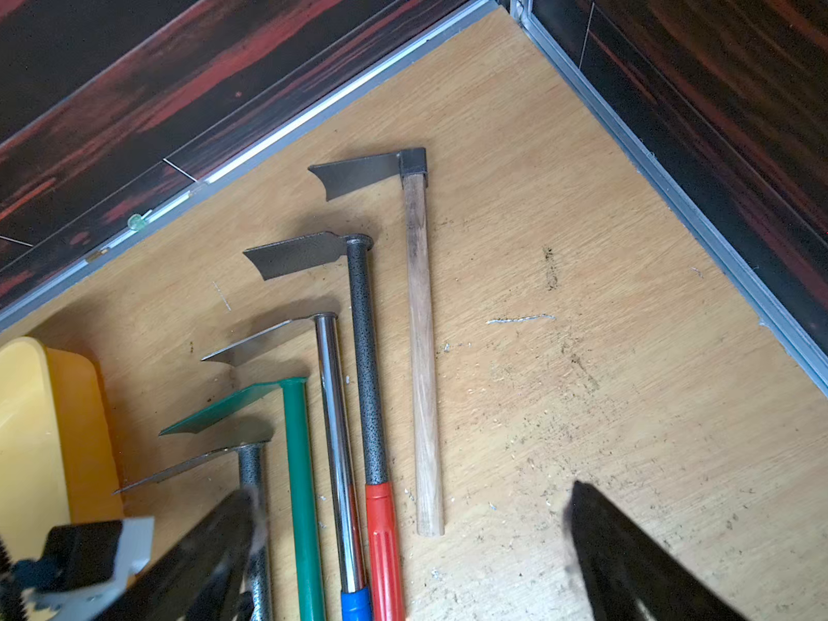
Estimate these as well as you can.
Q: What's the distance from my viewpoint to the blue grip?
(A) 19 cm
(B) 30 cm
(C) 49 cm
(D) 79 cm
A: B
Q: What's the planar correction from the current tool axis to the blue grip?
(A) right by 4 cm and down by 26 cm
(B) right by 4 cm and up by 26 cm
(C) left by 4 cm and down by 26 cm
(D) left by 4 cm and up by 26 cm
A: C
